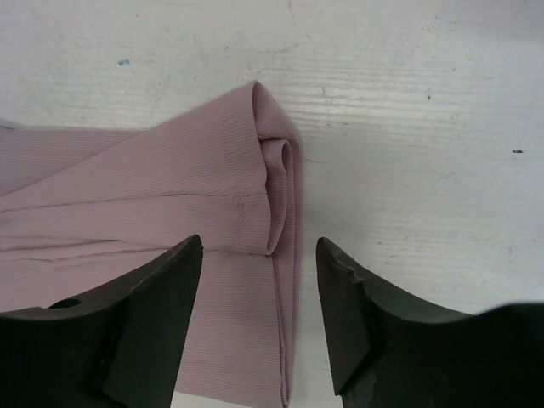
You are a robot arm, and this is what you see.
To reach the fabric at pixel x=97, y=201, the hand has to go left.
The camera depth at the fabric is 22.3 centimetres.
